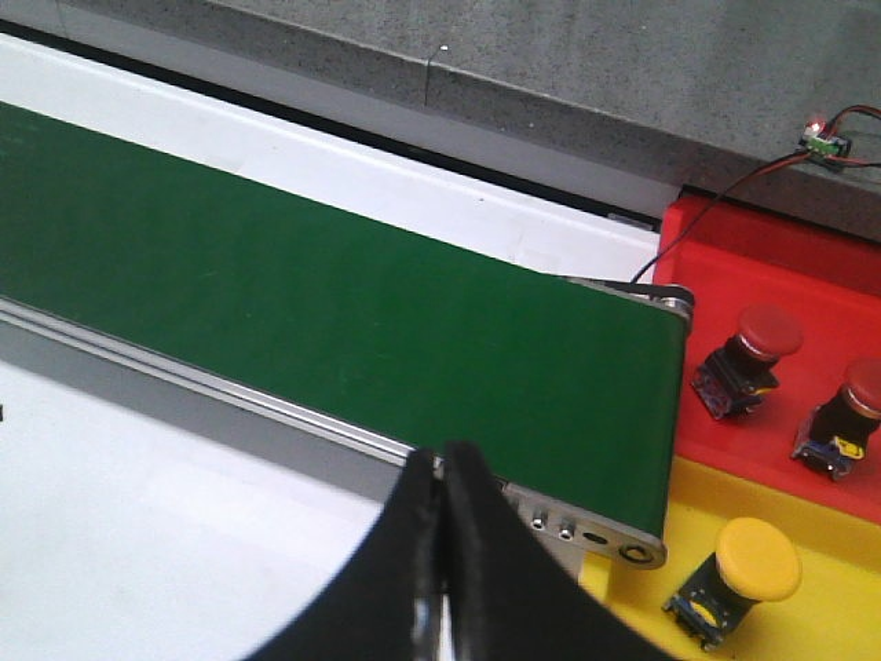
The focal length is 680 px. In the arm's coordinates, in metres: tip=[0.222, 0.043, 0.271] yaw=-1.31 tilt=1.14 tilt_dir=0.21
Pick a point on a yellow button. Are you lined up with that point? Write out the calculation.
Yellow button: at (757, 558)
Going straight down, the gripper lands: below the picture
Error right in the picture ≈ 0.160 m
Error up in the picture ≈ 0.079 m
Picture right, in the arm's axes = (cos(yaw), sin(yaw)) = (cos(-1.31), sin(-1.31)) = (0.258, -0.966)
Picture up, in the arm's axes = (-sin(yaw), cos(yaw)) = (0.966, 0.258)
Move = error right × picture right + error up × picture up = 0.160 × (0.258, -0.966) + 0.079 × (0.966, 0.258) = (0.118, -0.134) m
Goal = tip + move = (0.222, 0.043) + (0.118, -0.134) = (0.340, -0.091) m
Length of the move = √(0.118² + (-0.134)²) = 0.179 m
Lined up (within 0.02 m)? 0.179 ≥ 0.02, so no
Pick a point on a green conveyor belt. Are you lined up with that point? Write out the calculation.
Green conveyor belt: at (423, 340)
Going straight down, the gripper lands: below the picture
Error right in the picture ≈ 0.008 m
Error up in the picture ≈ 0.199 m
Picture right, in the arm's axes = (cos(yaw), sin(yaw)) = (cos(-1.31), sin(-1.31)) = (0.258, -0.966)
Picture up, in the arm's axes = (-sin(yaw), cos(yaw)) = (0.966, 0.258)
Move = error right × picture right + error up × picture up = 0.008 × (0.258, -0.966) + 0.199 × (0.966, 0.258) = (0.194, 0.044) m
Goal = tip + move = (0.222, 0.043) + (0.194, 0.044) = (0.416, 0.087) m
Length of the move = √(0.194² + 0.044²) = 0.199 m
Lined up (within 0.02 m)? 0.199 ≥ 0.02, so no
